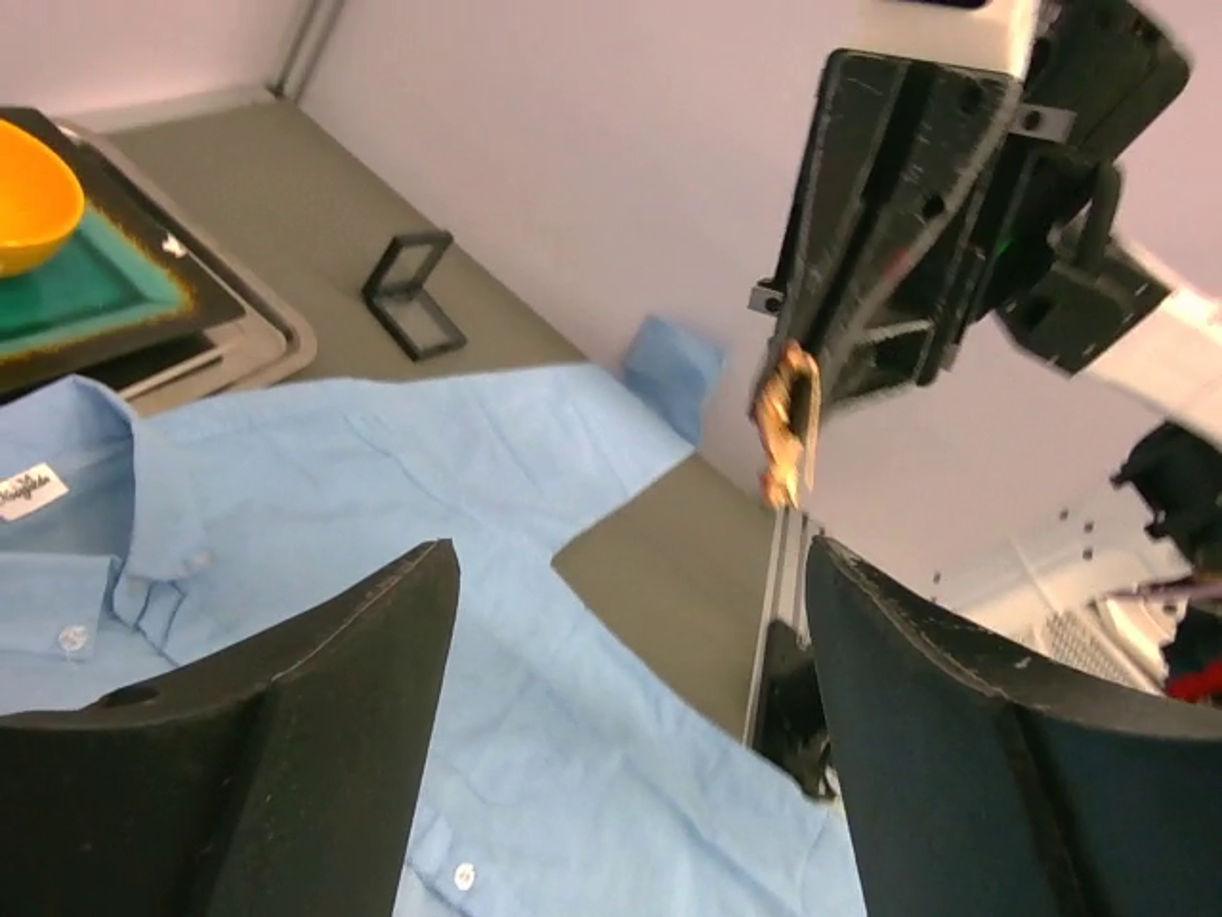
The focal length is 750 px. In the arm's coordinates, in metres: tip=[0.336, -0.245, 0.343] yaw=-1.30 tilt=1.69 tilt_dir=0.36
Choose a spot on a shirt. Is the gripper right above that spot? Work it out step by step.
Shirt: pixel (501, 660)
Where the gripper would land: below the picture
Error right in the picture ≈ 0.117 m
Error up in the picture ≈ 0.194 m
Picture right, in the arm's axes = (cos(yaw), sin(yaw)) = (cos(-1.30), sin(-1.30)) = (0.267, -0.964)
Picture up, in the arm's axes = (-sin(yaw), cos(yaw)) = (0.964, 0.267)
Move = error right · picture right + error up · picture up = 0.117 · (0.267, -0.964) + 0.194 · (0.964, 0.267) = (0.218, -0.061) m
Goal = tip + move = (0.336, -0.245) + (0.218, -0.061) = (0.554, -0.306) m
Length of the move = √(0.218² + (-0.061)²) = 0.226 m
Lined up (within 0.02 m)? 0.226 ≥ 0.02, so no
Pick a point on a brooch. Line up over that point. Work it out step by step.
Brooch: pixel (781, 419)
Where the gripper would land: below the picture
Error right in the picture ≈ 0.049 m
Error up in the picture ≈ 0.071 m
Picture right, in the arm's axes = (cos(yaw), sin(yaw)) = (cos(-1.30), sin(-1.30)) = (0.267, -0.964)
Picture up, in the arm's axes = (-sin(yaw), cos(yaw)) = (0.964, 0.267)
Move = error right · picture right + error up · picture up = 0.049 · (0.267, -0.964) + 0.071 · (0.964, 0.267) = (0.082, -0.028) m
Goal = tip + move = (0.336, -0.245) + (0.082, -0.028) = (0.418, -0.273) m
Length of the move = √(0.082² + (-0.028)²) = 0.087 m
Lined up before the move (within 0.02 m)? 0.087 ≥ 0.02, so no
